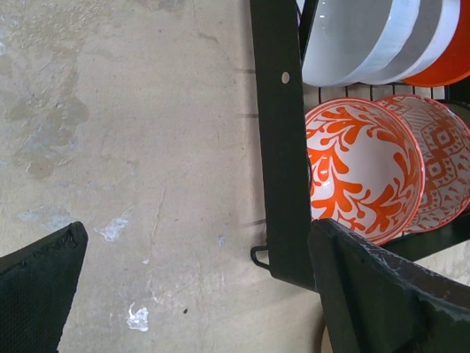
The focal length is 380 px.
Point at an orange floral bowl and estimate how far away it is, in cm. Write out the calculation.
Pixel: (441, 132)
Endpoints: (421, 96), (448, 222)
Span in the image = √((448 − 421)² + (222 − 96)²) = 129 px
Actual span ≈ 10.2 cm
Depth = focal length × actual span / span in the image = 380 × 10.2 / 129 = 30.0 cm
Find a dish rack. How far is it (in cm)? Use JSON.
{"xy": [288, 97], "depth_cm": 26.7}
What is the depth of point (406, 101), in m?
0.32
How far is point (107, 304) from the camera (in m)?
0.26
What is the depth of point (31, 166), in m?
0.24
